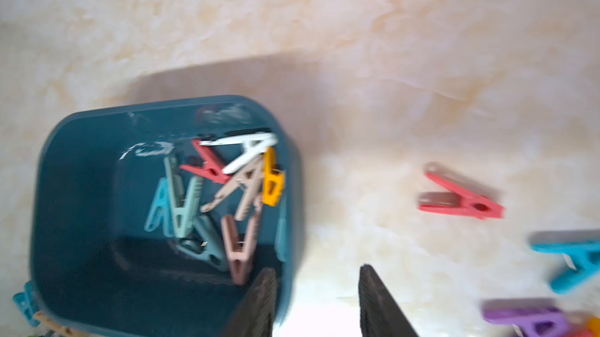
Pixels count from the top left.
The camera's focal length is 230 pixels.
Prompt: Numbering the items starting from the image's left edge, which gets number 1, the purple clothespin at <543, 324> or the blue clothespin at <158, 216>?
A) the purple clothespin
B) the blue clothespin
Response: B

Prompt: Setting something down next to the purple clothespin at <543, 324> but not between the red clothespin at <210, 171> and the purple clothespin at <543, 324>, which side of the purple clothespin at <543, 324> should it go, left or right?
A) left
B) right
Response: B

